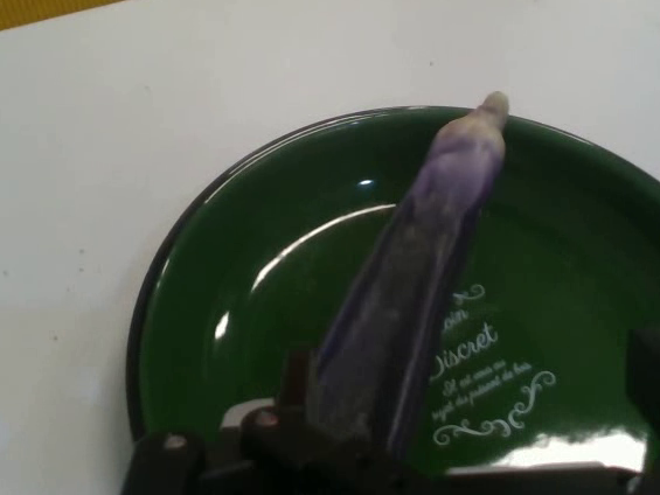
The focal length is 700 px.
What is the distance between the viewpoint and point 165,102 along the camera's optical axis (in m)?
0.36

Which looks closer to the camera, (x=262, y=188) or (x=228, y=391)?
(x=228, y=391)

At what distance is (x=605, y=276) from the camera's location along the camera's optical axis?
11.41 inches

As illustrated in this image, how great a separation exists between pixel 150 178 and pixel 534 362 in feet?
0.61

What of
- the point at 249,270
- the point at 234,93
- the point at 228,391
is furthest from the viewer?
the point at 234,93

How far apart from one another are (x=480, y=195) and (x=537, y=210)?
4.3 centimetres

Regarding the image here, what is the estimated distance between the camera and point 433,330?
242mm

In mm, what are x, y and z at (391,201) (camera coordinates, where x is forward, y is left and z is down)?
(313, -28, -21)

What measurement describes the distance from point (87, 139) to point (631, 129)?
10.58 inches

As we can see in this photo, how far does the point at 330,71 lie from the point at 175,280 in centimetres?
17.0

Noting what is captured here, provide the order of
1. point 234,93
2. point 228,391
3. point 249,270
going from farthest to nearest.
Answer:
point 234,93, point 249,270, point 228,391

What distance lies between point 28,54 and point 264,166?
17.4 cm

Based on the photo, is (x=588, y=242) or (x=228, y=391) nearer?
(x=228, y=391)

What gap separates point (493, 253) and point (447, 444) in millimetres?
88

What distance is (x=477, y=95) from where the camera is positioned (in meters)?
0.37

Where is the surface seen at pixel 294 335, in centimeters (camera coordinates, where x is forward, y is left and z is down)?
(27.3, 1.4, 3.4)

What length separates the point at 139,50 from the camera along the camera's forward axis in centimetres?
38.4

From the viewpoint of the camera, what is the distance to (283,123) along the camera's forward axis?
35.2 centimetres

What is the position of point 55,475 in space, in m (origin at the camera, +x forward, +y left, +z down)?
(0.241, 0.092, 0.076)

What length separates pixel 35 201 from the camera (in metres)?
0.32

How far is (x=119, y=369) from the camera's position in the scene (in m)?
0.27

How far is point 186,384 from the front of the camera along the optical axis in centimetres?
25.0

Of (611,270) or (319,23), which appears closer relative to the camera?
(611,270)
